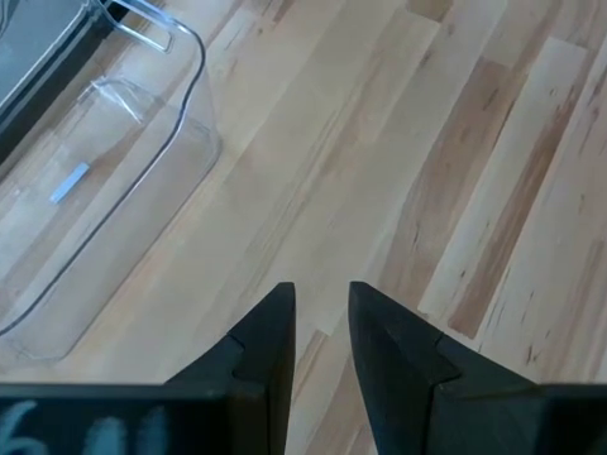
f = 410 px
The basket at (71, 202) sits 0.334 m from the camera.
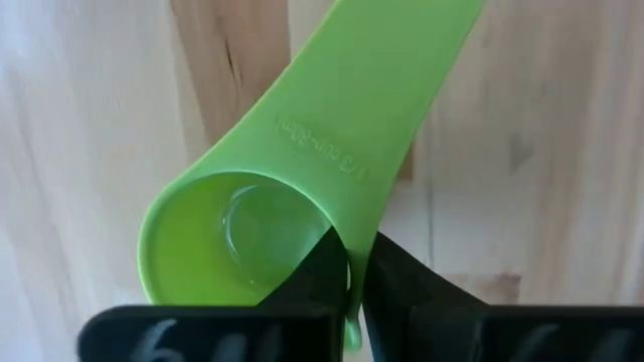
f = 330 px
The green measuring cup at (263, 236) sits 0.124 m from the camera.
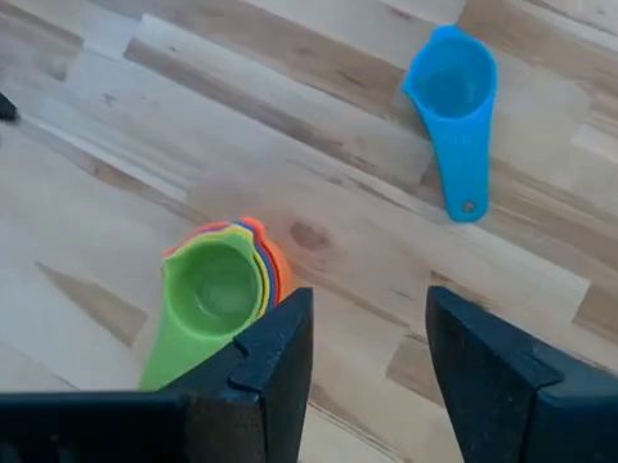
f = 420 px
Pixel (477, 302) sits 0.303 m from the camera.
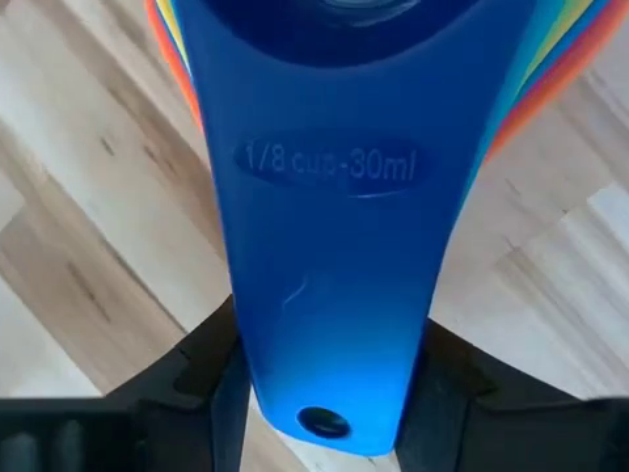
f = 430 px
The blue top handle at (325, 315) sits 0.071 m from the camera.
